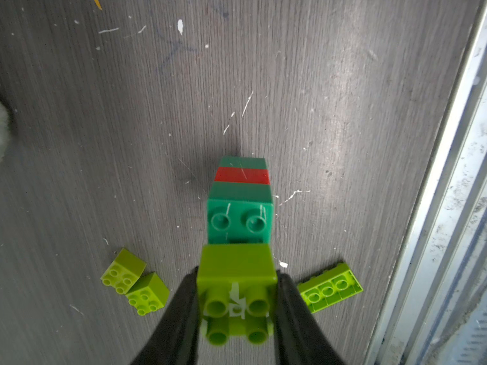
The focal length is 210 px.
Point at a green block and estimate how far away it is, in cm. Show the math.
Pixel: (122, 275)
Edges: (111, 263), (135, 281)
Apparent span = √((135 − 111)² + (281 − 263)²) = 30 px
True span ≈ 3.1 cm
Depth = focal length × true span ÷ apparent span = 210 × 3.1 ÷ 30 = 21.7 cm
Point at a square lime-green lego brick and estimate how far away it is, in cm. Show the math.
Pixel: (147, 295)
Edges: (137, 282), (159, 308)
Apparent span = √((159 − 137)² + (308 − 282)²) = 34 px
True span ≈ 3.6 cm
Depth = focal length × true span ÷ apparent span = 210 × 3.6 ÷ 34 = 22.2 cm
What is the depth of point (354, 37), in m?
0.16
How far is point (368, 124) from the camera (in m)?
0.18
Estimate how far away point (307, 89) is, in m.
0.17
